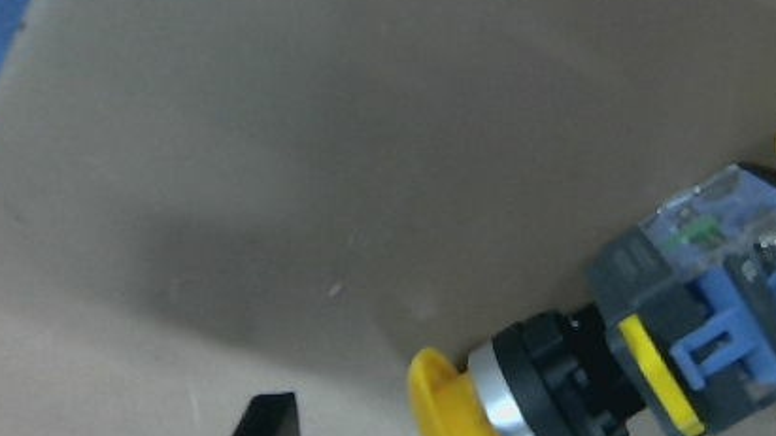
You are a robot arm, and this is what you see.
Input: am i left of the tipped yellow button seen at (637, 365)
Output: Yes.
